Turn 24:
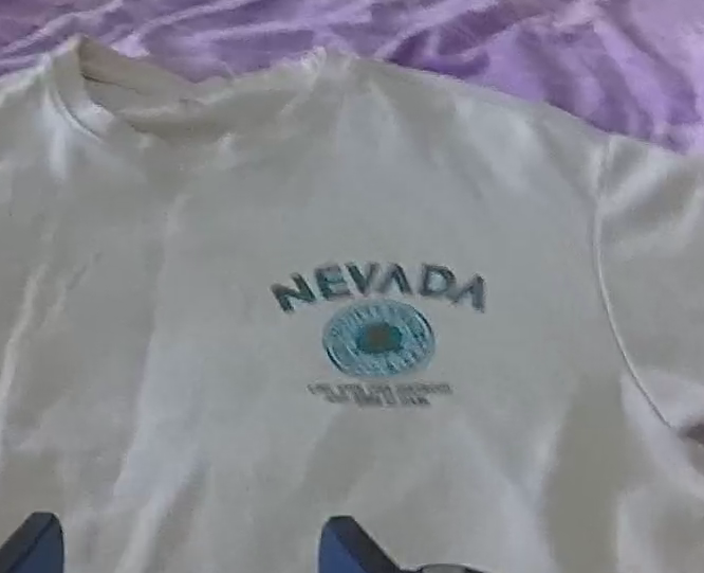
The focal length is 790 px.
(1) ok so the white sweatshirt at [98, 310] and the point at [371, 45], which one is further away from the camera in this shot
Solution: point at [371, 45]
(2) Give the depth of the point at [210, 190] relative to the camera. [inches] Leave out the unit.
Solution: 15.5
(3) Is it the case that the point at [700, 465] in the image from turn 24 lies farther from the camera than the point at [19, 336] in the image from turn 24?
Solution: No.
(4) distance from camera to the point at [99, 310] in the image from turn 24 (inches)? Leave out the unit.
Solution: 13.3
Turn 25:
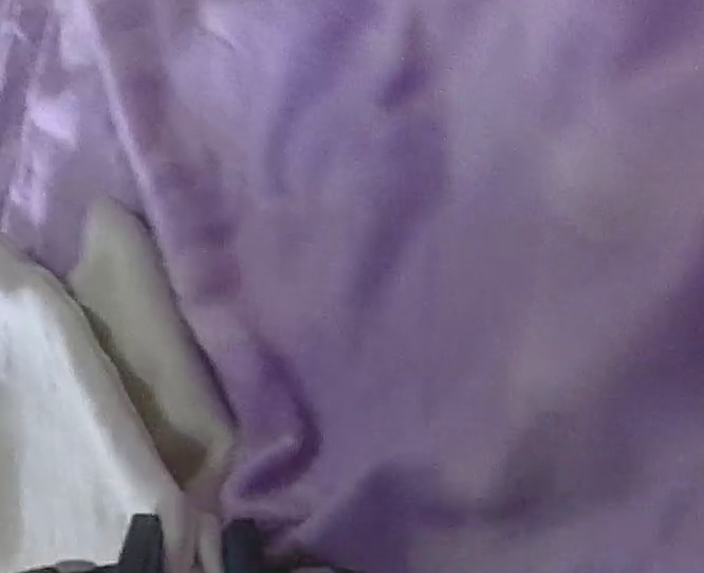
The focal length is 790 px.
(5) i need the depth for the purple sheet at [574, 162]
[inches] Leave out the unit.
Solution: 5.4
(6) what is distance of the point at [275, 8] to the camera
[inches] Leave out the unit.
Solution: 9.6
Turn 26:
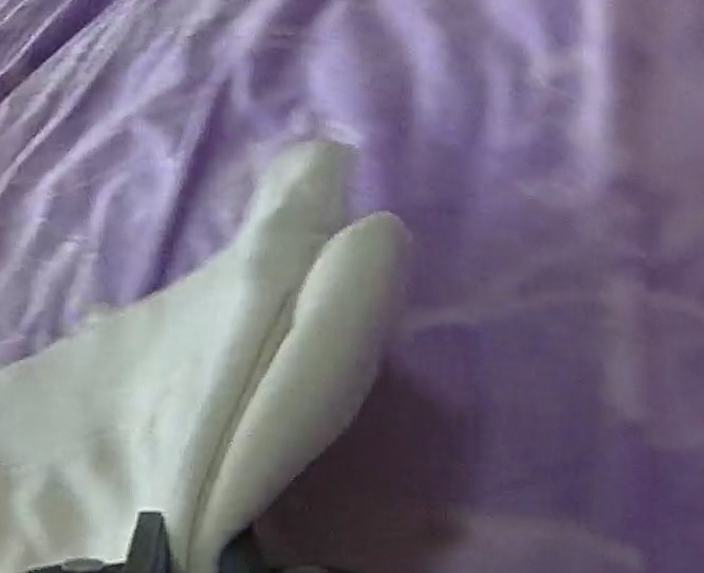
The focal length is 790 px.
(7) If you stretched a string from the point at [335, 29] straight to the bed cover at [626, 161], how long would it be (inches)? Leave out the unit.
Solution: 6.9
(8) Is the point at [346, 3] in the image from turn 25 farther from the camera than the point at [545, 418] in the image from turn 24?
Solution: No.
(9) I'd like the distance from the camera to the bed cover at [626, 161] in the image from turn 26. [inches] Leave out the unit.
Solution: 9.9
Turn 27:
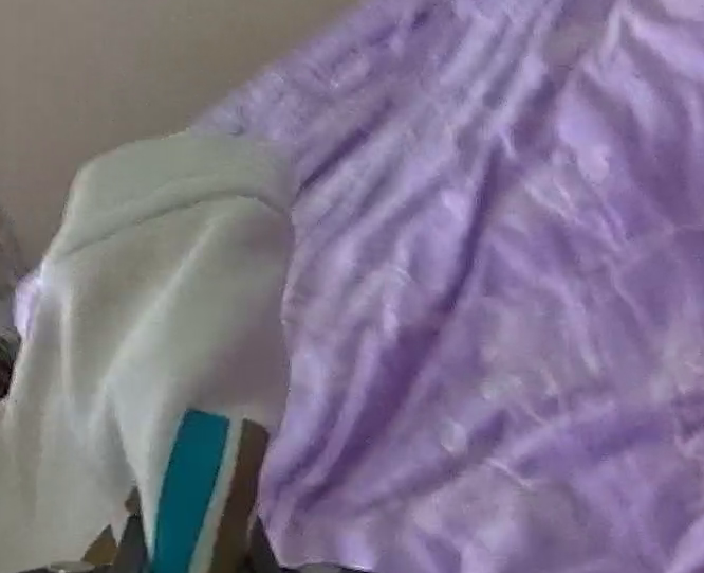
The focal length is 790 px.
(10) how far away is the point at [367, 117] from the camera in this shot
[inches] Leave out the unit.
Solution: 31.3
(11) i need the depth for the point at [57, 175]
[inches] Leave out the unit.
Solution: 77.2
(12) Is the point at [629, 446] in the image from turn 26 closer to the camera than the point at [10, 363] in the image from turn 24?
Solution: Yes.
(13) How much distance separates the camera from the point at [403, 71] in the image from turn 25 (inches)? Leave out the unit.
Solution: 7.6
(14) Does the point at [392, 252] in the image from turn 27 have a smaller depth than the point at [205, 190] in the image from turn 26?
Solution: No.
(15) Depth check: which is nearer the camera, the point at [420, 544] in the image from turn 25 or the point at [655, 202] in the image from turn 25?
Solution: point at [655, 202] in the image from turn 25
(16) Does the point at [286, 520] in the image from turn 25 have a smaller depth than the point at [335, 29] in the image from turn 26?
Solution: Yes.
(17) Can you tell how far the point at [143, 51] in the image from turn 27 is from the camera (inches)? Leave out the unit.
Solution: 71.7
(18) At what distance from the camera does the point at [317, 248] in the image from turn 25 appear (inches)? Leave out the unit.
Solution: 8.1
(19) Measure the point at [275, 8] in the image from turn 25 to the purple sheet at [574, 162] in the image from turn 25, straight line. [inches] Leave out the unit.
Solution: 5.5
